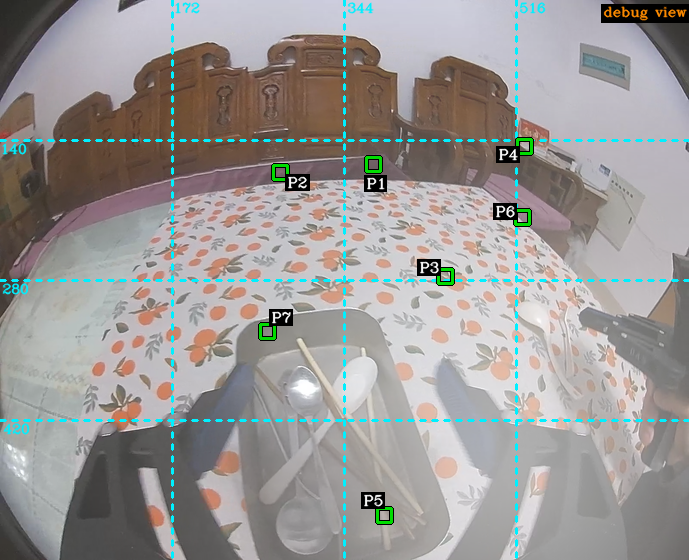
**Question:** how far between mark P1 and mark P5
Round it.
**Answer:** roughly 113 cm

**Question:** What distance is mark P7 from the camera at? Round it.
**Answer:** roughly 23 cm

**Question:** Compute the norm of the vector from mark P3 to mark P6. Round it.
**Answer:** roughly 75 cm

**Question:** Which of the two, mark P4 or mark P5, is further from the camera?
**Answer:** mark P4

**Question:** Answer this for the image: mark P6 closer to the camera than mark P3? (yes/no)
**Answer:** no

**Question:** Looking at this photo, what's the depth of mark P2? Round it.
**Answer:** roughly 95 cm

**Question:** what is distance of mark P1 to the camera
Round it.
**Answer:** roughly 102 cm

